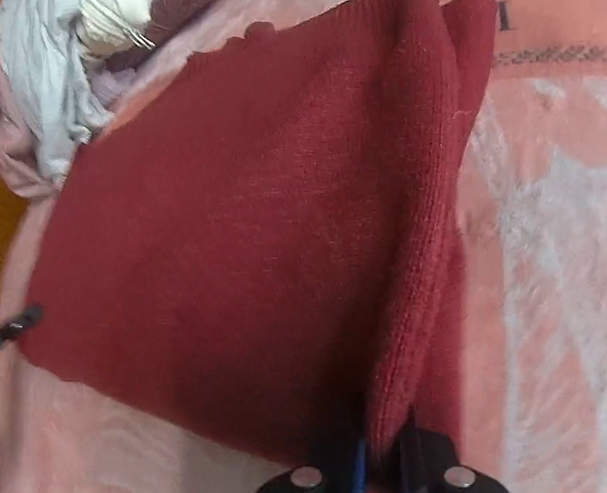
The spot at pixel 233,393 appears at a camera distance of 6.2 in.
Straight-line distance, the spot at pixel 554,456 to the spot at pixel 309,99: 8.0 in.
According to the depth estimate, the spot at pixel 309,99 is 8.1 in from the camera.
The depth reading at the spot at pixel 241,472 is 5.9 in.
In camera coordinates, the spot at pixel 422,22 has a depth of 6.6 in.
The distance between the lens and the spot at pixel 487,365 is 4.4 in.
